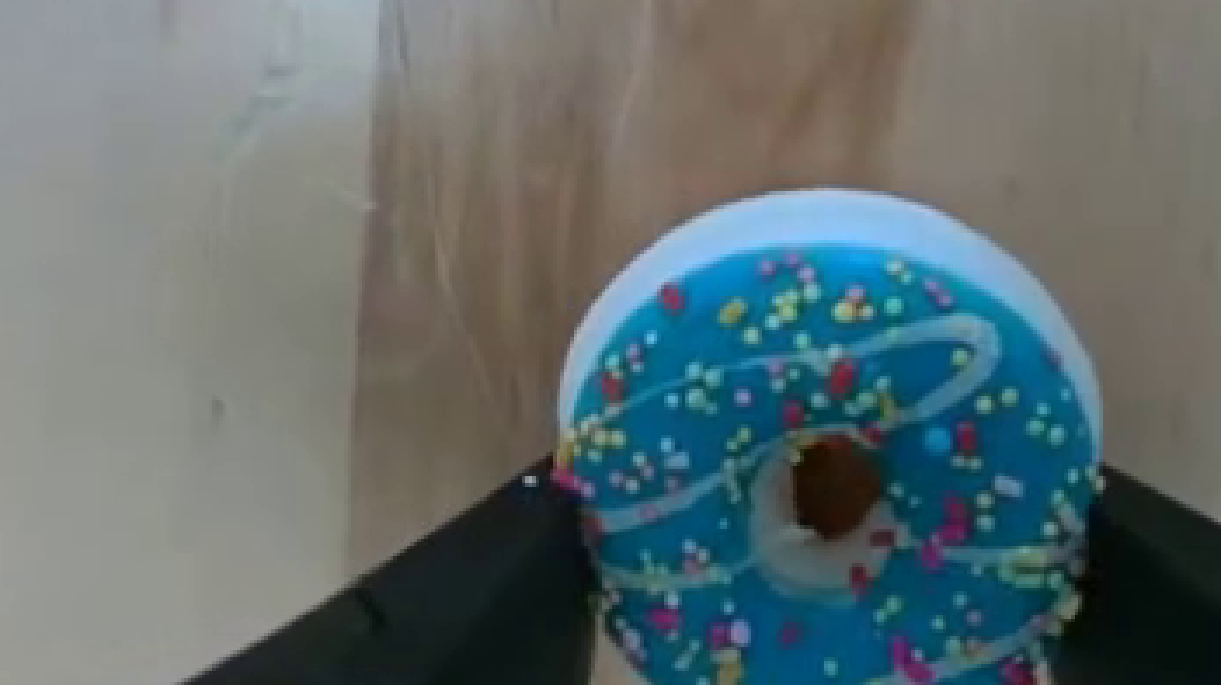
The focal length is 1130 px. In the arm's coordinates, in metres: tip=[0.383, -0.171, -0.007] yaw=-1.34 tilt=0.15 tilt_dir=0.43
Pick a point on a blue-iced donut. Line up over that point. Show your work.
Blue-iced donut: pixel (826, 509)
Spot straight below the gripper: (825, 504)
Gap right in the picture ~ -0.001 m
Gap up in the picture ~ 0.005 m
Picture right, in the arm's axes = (cos(yaw), sin(yaw)) = (cos(-1.34), sin(-1.34)) = (0.229, -0.973)
Picture up, in the arm's axes = (-sin(yaw), cos(yaw)) = (0.973, 0.229)
Move = gap right * picture right + gap up * picture up = -0.001 * (0.229, -0.973) + 0.005 * (0.973, 0.229) = (0.005, 0.002) m
Goal = tip + move = (0.383, -0.171) + (0.005, 0.002) = (0.388, -0.169) m
Length of the move = sqrt(0.005**2 + 0.002**2) = 0.005 m
Lined up to begin with (within 0.02 m)? 0.005 < 0.02, so yes
